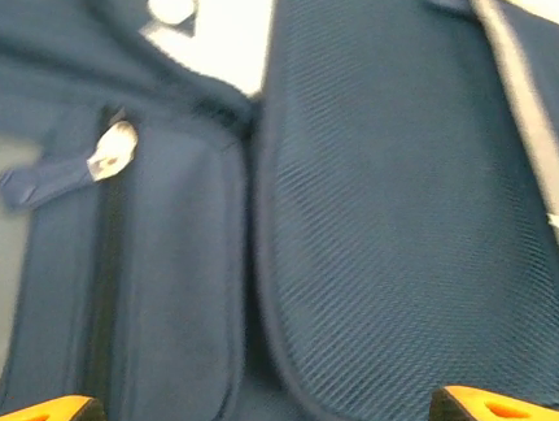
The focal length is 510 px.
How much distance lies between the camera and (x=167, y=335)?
14.6cm

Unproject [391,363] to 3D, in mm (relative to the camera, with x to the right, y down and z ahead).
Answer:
(35, 48, 159)

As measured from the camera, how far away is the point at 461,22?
0.845 ft

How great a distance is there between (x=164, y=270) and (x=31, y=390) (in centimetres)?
4.9

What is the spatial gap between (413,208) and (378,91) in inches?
2.04

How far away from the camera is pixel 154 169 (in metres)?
0.165

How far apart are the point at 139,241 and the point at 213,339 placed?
38mm

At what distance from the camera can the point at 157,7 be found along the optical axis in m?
0.189

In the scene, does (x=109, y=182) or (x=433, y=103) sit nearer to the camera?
(x=109, y=182)

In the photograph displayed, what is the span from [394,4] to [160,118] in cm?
13.2

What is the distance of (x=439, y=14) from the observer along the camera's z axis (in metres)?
0.253

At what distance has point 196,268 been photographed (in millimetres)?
155

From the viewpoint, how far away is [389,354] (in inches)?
6.31

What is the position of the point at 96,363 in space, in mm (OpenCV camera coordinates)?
(-52, 43, 140)

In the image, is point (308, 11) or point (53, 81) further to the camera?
point (308, 11)

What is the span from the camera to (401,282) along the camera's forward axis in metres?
0.174

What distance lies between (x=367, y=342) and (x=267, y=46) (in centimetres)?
11.8

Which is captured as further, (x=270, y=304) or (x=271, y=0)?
(x=271, y=0)

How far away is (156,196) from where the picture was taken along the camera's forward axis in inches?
6.35

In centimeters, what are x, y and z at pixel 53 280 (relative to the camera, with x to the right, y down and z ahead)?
(-6.6, 2.0, 14.5)
